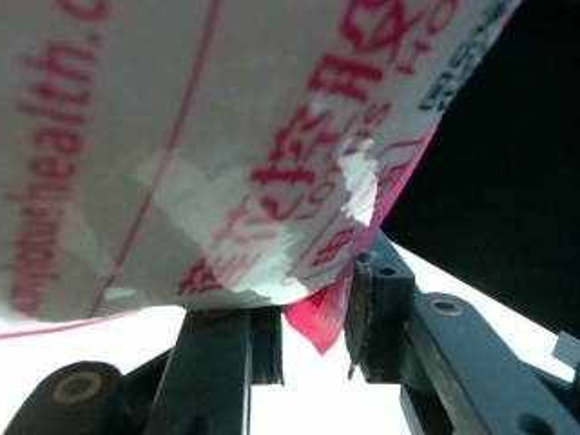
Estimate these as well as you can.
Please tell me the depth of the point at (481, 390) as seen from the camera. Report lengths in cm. 5.4 cm
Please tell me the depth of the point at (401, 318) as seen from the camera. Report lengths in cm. 7.8 cm
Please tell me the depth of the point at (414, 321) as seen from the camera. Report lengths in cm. 7.4 cm
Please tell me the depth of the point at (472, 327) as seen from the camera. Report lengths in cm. 6.8 cm
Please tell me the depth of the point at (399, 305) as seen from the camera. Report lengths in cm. 7.7 cm
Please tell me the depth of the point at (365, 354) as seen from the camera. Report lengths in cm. 8.0 cm
